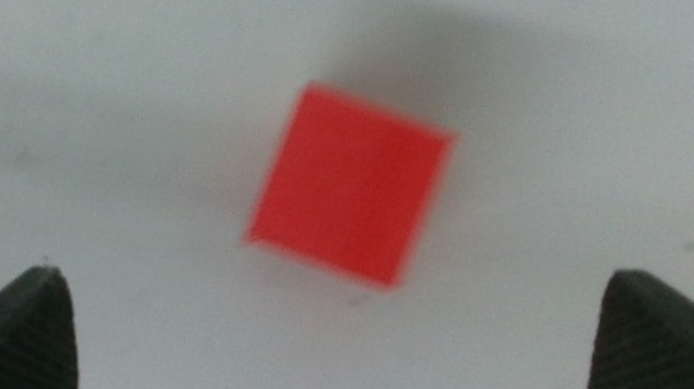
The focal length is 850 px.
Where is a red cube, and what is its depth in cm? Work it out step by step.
Position in the image: (352, 181)
Edge pixels: (321, 262), (380, 107)
Apparent span = √((380 - 321)² + (262 - 107)²) = 166 px
Actual span ≈ 4.4 cm
Distance from the camera = focal length · actual span / apparent span = 850 · 4.4 / 166 = 22.5 cm
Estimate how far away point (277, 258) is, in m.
0.311
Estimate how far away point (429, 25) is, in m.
0.316
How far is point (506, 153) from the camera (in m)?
0.314
